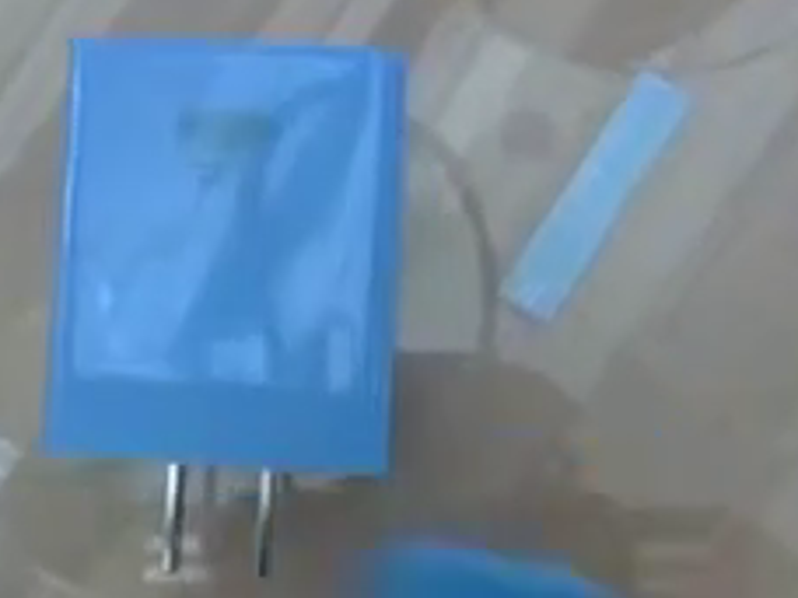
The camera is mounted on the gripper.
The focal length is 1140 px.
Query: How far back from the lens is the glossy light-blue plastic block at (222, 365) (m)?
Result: 0.144m.
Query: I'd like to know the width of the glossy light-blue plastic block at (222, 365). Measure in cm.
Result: 4.3cm.
